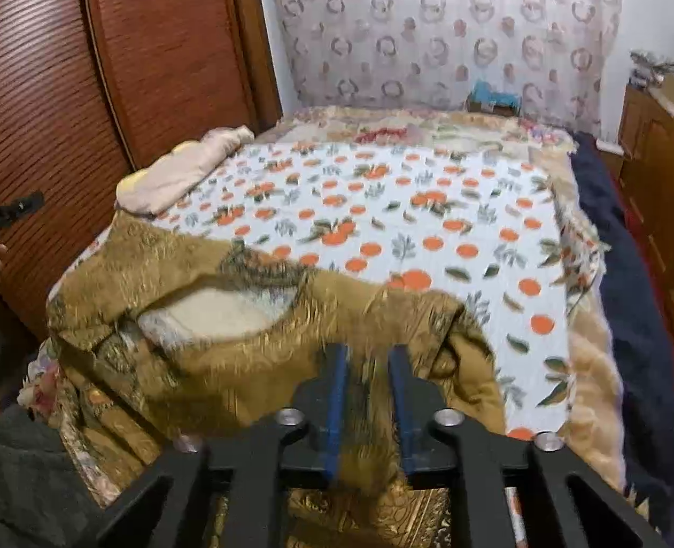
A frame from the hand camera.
depth from camera for point column 131, row 373
(Unit: centimetres)
24.3
How far does the camera sit from point column 161, row 372, in centimetres?
22.0
Is point column 638, row 179 nearer to the camera than point column 521, row 260, or the other way round?
point column 521, row 260
Give the depth of point column 299, row 32 relative to the camera. (Unit: centimetres)
185.9
Need the closer of point column 345, row 63 and point column 214, row 8 to the camera.
point column 214, row 8
Between point column 131, row 373 and point column 521, row 260, how far is it, in centimetres?
37.3
